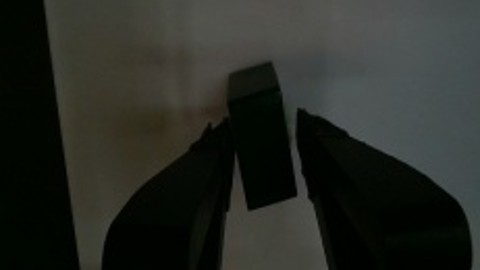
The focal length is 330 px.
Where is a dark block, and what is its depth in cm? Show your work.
Position in the image: (260, 140)
Endpoints: (232, 140), (288, 131)
Apparent span = √((288 - 232)² + (140 - 131)²) = 57 px
Actual span ≈ 2.1 cm
Depth = focal length × actual span / apparent span = 330 × 2.1 / 57 = 12.2 cm
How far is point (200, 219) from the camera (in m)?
0.08
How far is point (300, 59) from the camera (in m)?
0.16
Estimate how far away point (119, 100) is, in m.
0.16
